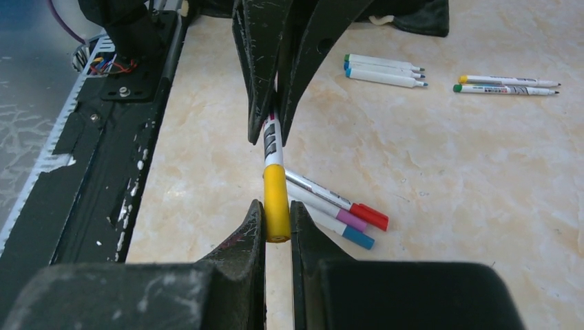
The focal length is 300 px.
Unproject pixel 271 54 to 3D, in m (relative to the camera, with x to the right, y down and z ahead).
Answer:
(-0.010, -0.054, 0.143)

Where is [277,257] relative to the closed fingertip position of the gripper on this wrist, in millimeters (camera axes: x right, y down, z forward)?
(-11, 68, 144)

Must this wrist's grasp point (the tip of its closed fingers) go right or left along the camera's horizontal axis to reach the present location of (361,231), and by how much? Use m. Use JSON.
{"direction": "right", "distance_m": 0.073}

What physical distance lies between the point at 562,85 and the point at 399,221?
0.323 metres

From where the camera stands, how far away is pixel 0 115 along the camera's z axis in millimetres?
384

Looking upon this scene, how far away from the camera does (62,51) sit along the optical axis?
0.449 meters

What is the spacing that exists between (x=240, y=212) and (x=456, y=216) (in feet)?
0.747

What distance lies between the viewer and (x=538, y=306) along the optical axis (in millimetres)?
265

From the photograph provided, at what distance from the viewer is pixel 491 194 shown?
322 millimetres

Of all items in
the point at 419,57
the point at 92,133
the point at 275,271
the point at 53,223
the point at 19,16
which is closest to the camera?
the point at 275,271

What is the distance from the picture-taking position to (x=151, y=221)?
31.3 cm

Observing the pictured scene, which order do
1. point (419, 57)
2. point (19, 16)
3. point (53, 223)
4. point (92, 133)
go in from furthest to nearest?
1. point (19, 16)
2. point (419, 57)
3. point (92, 133)
4. point (53, 223)

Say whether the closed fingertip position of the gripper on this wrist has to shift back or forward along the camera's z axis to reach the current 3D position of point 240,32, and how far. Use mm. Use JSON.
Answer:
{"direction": "forward", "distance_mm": 31}

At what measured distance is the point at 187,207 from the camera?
12.63 inches

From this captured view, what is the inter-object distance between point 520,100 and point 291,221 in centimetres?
42.0

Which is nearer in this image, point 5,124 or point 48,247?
point 48,247

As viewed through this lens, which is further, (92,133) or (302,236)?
(92,133)

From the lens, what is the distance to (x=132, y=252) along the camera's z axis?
29.7cm

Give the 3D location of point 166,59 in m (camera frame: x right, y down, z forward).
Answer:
(-0.188, -0.161, 0.441)

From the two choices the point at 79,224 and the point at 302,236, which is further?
the point at 79,224

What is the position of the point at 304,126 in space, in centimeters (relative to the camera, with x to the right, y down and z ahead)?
(1.6, -5.1, 37.4)

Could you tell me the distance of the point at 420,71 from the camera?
41.7cm

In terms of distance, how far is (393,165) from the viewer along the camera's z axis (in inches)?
13.50

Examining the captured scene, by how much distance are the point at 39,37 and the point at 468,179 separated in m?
0.653

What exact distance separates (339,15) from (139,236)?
0.287 m

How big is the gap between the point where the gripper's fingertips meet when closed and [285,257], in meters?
0.159

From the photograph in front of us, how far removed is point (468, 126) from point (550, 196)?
0.376ft
